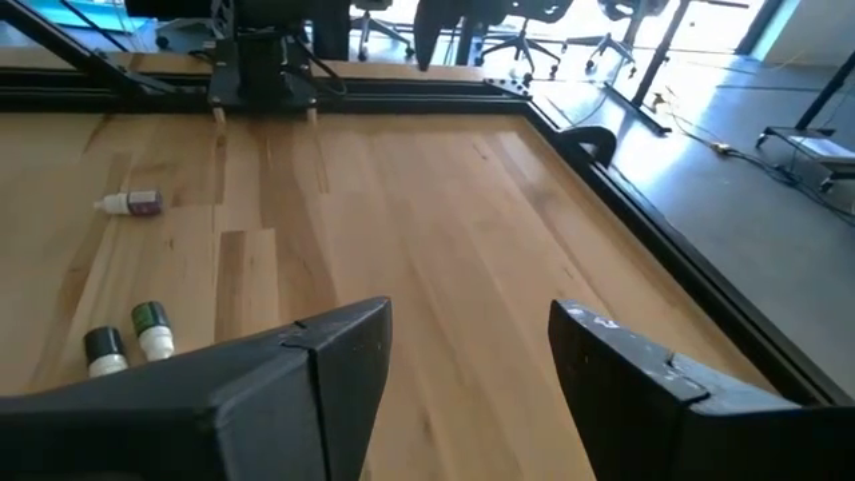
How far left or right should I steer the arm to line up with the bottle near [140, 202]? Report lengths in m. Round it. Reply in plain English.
Approximately 0.27m left.
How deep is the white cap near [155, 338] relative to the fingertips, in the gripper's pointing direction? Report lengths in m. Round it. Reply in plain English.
About 0.14m along the axis.
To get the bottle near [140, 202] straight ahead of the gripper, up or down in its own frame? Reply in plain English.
Move the gripper down.
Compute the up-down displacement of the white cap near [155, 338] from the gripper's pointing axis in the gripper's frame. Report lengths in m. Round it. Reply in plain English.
Approximately 0.10m down.
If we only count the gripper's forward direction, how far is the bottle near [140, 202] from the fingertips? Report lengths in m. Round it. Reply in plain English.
Looks like 0.26m.
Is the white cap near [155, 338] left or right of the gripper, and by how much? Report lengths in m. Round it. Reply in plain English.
It comes to 0.19m left.
